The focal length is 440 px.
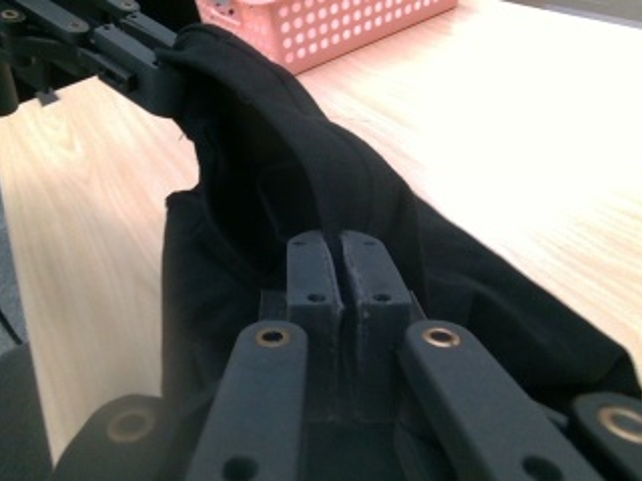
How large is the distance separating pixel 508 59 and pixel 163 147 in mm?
342

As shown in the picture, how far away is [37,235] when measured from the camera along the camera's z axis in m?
0.326

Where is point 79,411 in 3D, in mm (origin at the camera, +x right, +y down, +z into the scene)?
(-127, 90, 221)

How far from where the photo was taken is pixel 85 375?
0.235 metres

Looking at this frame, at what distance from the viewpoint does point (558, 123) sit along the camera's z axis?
35.1 centimetres

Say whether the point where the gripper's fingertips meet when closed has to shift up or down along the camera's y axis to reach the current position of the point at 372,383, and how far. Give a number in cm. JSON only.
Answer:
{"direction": "down", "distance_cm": 2.1}

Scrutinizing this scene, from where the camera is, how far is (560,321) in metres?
0.218

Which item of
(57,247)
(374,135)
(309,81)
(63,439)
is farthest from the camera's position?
(309,81)

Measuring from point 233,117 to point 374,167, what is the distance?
0.064 metres

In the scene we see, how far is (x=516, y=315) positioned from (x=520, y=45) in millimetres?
344

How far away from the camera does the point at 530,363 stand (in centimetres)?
20.6

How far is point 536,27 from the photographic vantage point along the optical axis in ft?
1.556

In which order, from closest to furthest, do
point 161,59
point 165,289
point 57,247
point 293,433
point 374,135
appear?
point 293,433 → point 161,59 → point 165,289 → point 57,247 → point 374,135

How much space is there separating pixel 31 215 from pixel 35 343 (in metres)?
0.141

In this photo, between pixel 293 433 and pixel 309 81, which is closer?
pixel 293 433

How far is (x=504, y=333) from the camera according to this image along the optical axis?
0.711ft

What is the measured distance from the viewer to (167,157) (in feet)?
1.249

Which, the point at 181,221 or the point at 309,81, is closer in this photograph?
the point at 181,221

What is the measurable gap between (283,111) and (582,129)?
0.297 meters

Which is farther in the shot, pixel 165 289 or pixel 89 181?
pixel 89 181

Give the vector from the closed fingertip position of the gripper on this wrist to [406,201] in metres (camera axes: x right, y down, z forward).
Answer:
(0.028, -0.020, 0.043)

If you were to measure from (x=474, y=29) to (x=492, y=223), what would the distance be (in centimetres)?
31.7

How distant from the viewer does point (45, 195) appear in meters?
0.363

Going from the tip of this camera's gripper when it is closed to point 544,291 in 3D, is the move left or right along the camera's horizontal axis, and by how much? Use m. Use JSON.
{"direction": "right", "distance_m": 0.113}

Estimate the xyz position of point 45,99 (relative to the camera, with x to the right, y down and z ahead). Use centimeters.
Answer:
(-33.2, -17.0, 50.1)

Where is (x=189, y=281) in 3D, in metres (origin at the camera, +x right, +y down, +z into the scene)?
(-0.081, 0.025, 0.264)

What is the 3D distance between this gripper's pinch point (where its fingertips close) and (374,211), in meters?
0.038
